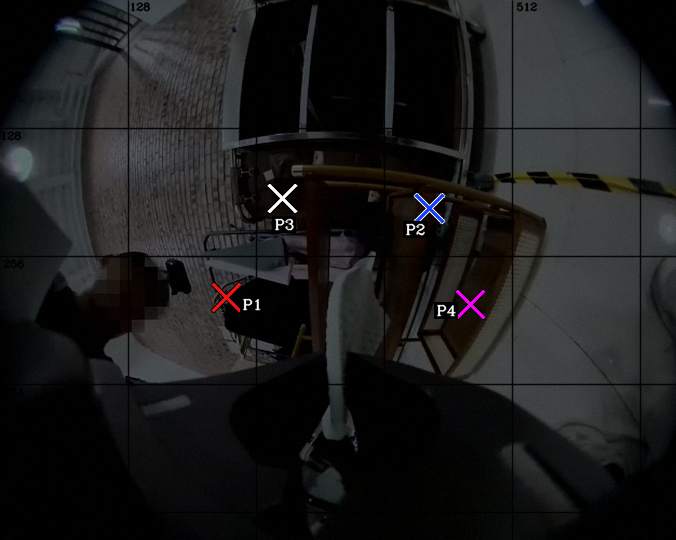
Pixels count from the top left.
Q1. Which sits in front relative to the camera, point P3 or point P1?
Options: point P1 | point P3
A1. point P3

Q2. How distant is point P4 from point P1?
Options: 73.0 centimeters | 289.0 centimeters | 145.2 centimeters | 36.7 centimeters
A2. 145.2 centimeters

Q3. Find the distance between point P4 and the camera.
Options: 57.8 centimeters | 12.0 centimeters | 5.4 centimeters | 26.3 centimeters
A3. 57.8 centimeters

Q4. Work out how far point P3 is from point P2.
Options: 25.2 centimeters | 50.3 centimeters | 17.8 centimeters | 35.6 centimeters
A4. 50.3 centimeters

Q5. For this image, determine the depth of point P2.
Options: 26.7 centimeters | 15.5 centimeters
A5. 26.7 centimeters

